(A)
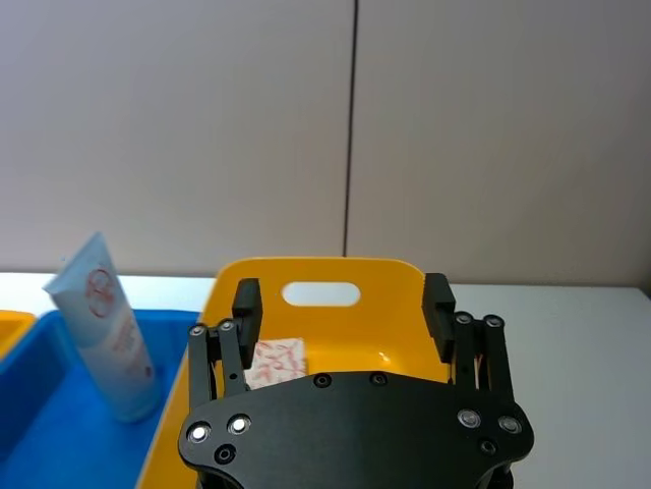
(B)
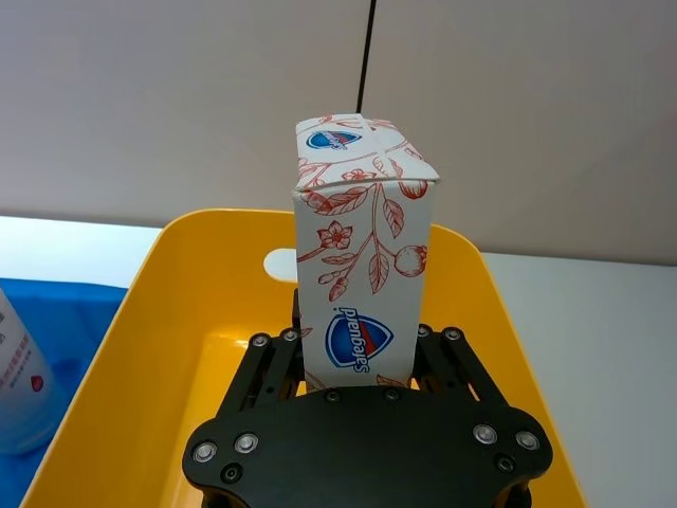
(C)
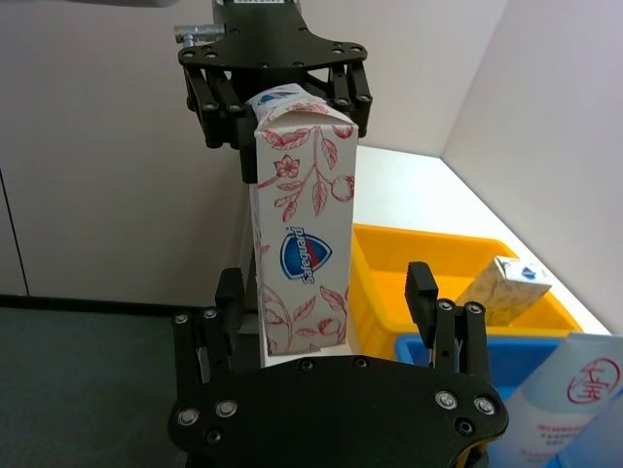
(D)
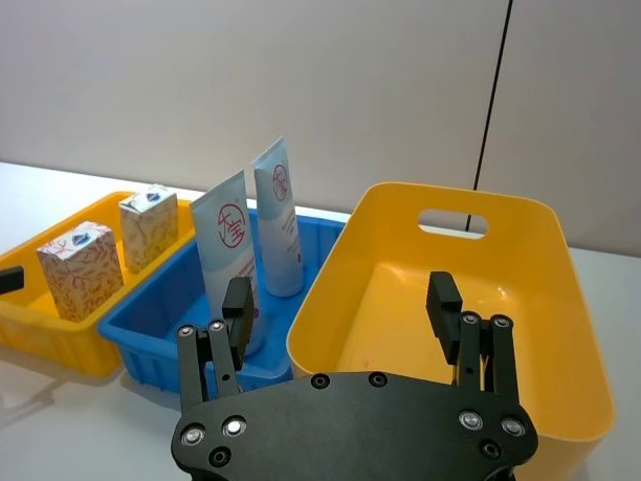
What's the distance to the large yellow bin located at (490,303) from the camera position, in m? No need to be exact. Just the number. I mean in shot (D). 0.48
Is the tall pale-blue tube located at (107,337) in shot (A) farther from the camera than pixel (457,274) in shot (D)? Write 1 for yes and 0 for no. 0
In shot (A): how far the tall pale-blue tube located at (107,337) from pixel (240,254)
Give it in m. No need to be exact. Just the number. 0.26
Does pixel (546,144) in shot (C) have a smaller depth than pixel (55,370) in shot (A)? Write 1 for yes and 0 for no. 0
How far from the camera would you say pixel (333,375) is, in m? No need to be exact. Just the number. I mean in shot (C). 0.11
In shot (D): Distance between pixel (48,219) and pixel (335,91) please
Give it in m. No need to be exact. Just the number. 0.50
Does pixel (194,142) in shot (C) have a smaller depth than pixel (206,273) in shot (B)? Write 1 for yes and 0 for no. 0
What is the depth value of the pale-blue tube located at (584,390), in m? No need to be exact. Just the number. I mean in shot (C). 0.25
